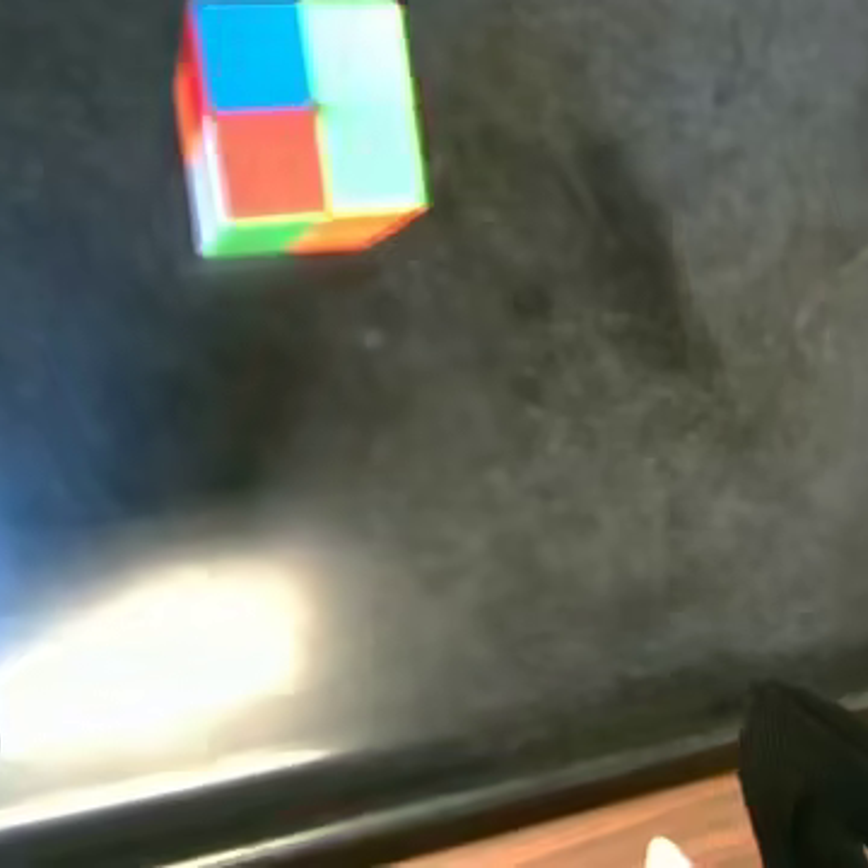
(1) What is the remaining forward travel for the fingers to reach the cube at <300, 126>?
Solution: 124mm or so.
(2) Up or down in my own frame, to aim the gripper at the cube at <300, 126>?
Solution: You'd move up.
